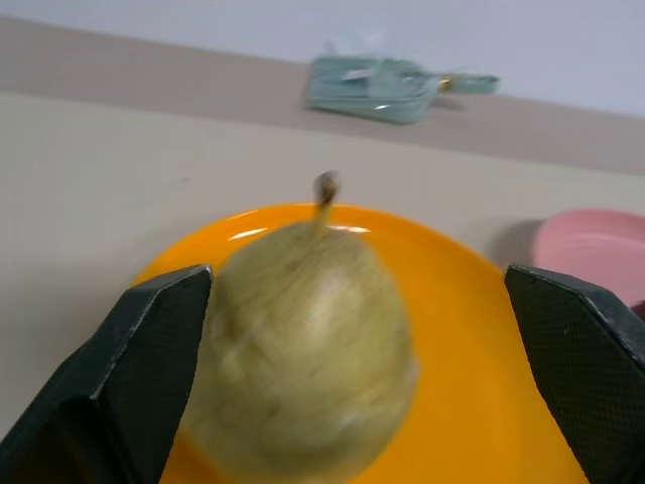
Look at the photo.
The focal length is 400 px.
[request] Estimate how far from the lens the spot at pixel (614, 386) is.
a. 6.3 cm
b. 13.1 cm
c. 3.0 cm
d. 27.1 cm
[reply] a.
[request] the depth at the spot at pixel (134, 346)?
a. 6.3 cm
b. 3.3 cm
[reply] a.
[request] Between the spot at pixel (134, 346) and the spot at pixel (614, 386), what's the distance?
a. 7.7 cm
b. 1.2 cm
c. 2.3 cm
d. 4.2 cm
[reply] a.
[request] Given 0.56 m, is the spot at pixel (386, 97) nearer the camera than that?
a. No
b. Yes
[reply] b.
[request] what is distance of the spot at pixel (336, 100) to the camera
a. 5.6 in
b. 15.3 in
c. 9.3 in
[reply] b.
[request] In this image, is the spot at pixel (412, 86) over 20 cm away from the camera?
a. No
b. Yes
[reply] b.
